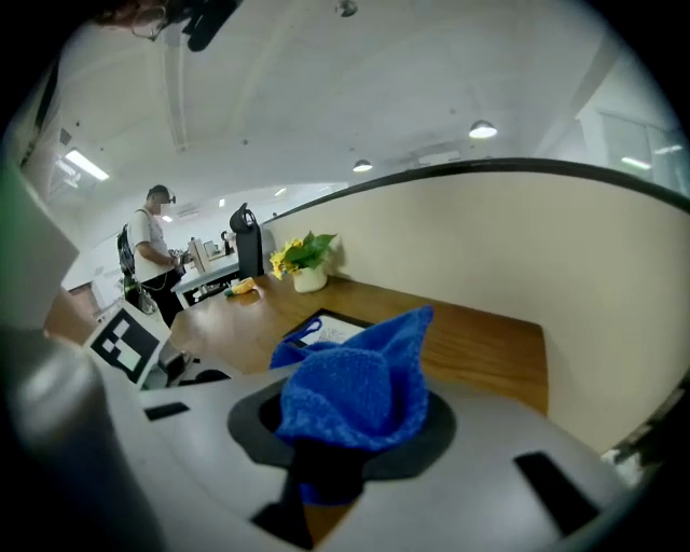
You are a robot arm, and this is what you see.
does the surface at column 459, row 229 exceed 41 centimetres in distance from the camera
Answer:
no
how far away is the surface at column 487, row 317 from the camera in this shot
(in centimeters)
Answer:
25 centimetres
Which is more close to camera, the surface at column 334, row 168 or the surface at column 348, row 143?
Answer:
the surface at column 348, row 143
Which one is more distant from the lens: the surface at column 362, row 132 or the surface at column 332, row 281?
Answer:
the surface at column 362, row 132
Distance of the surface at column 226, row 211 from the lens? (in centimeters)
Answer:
415 centimetres
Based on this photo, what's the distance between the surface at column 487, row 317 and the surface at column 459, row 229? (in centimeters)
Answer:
18 centimetres
